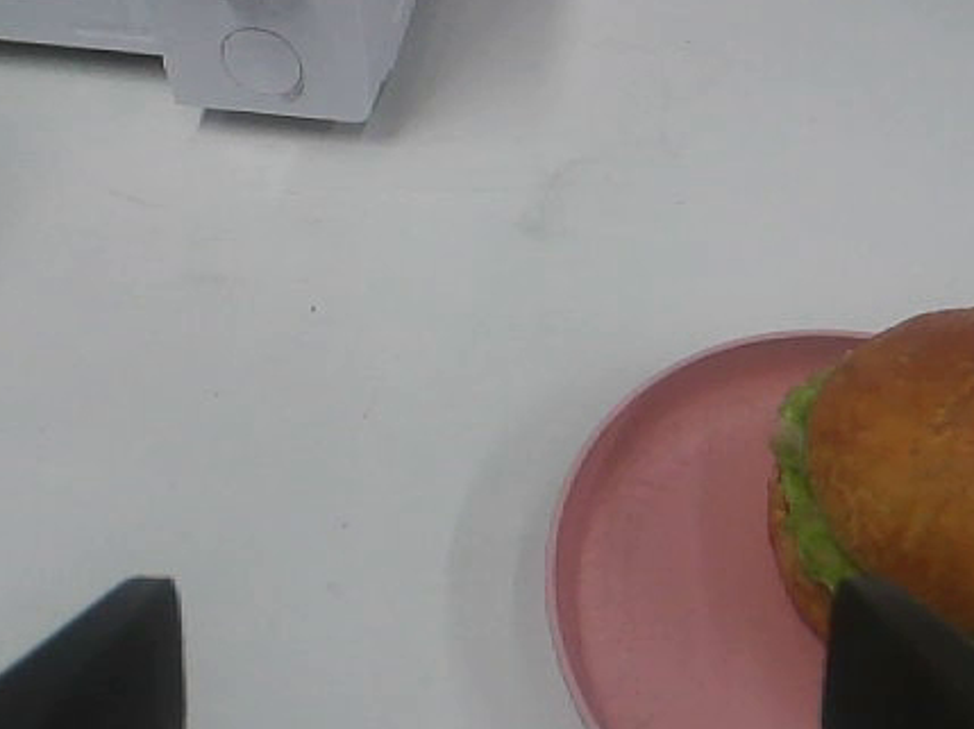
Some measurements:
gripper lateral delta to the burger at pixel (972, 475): right: 12.7 cm
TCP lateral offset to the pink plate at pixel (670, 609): right: 5.7 cm
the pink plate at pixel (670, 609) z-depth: 37.0 cm
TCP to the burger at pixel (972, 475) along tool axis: 16.9 cm
